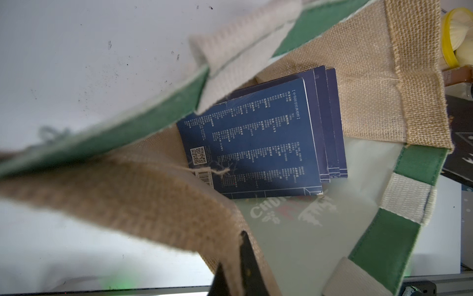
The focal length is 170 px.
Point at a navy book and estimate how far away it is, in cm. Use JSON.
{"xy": [252, 136], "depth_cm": 21.4}
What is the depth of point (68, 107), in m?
0.236
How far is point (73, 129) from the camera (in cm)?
23.5
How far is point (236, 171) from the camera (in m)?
0.228
